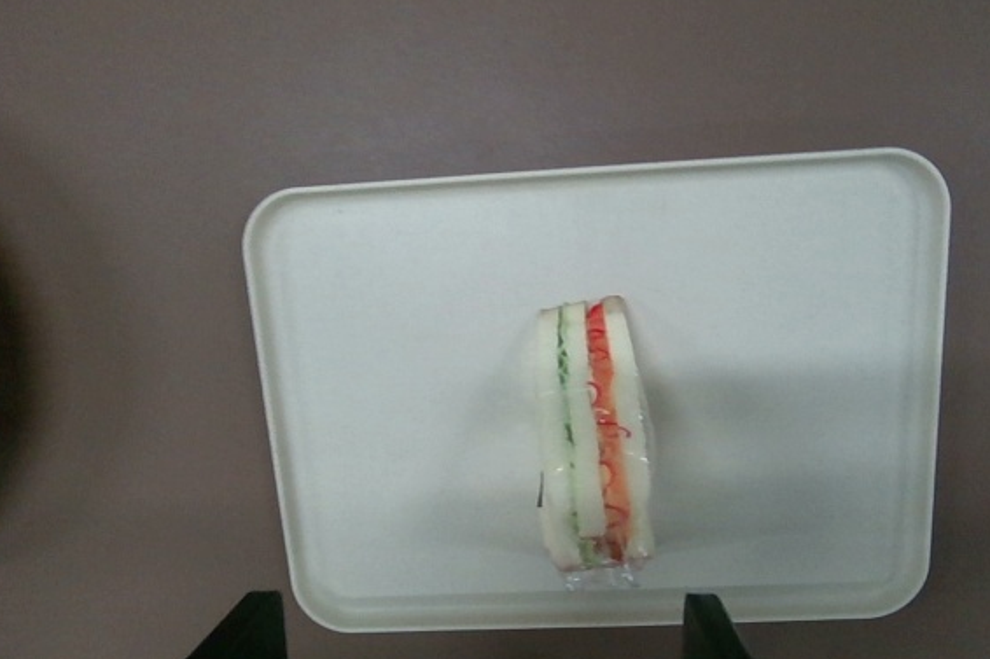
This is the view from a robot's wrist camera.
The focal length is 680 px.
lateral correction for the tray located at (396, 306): Left.
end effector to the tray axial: 23.5 cm.
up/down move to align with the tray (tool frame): 5.9 cm up.
